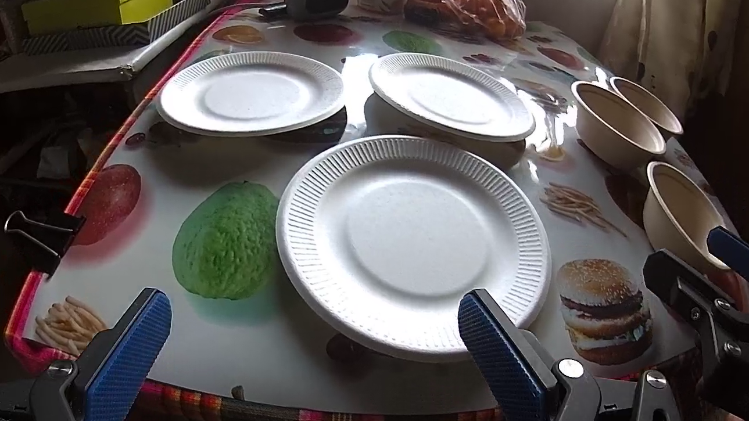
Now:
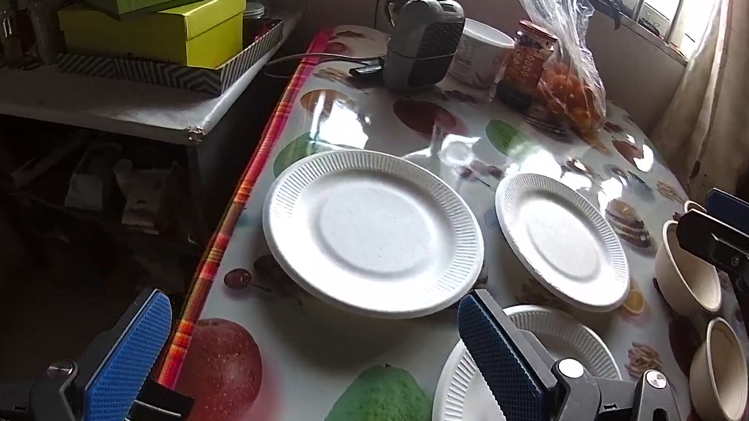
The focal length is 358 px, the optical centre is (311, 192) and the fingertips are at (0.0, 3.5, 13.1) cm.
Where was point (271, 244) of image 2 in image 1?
[158, 107]
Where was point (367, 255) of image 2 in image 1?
[239, 109]
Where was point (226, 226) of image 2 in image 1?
[135, 112]
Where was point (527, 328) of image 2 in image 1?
[396, 151]
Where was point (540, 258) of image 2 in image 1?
[417, 106]
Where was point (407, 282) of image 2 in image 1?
[270, 120]
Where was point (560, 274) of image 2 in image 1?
[444, 118]
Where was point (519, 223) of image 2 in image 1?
[399, 87]
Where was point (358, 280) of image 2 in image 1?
[228, 123]
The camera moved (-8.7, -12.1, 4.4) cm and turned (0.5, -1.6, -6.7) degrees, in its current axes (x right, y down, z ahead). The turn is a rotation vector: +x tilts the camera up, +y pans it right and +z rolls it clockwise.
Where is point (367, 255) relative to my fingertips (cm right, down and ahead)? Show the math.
In image 1: (239, 109)
Lens distortion: small
Corrected for the turn = (239, 109) rotated by (-0.5, 1.6, 6.7) degrees = (259, 105)
Parallax in y = 105 - 255 = -150 px
Pixels from centre = 105 - 192 = -87 px
Depth = (focal length · move down - pixels from centre · move ahead) / parallax = (358 · (-12.1) - (-87) · 4.4) / (-150) = (-4331.8 - (-382.8)) / (-150) = -3949 / (-150) = 26.3 cm
Right of the camera = (x - centre x) · depth / focal length = (367 - 311) · 26.3 / 358 = 4.1 cm
Down from the camera = (y - centre y) · depth / focal length = (255 - 192) · 26.3 / 358 = 4.6 cm
From the fingertips = (right, down, depth) - fingertips = (4.1, 4.6, 26.3) - (0.0, 3.5, 13.1) = (4.1, 1.1, 13.2) cm
Would closing now pinch that exact spot? no
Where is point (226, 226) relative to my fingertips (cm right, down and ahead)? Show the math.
In image 1: (135, 112)
Lens distortion: too large to triangulate
Estimated depth ≈ 27.6 cm
Right of the camera ≈ -6.7 cm
Down from the camera ≈ 2.7 cm
From the fingertips = (right, down, depth) - fingertips = (-6.7, 2.7, 27.6) - (0.0, 3.5, 13.1) = (-6.7, -0.8, 14.5) cm
Would closing now pinch that exact spot? no
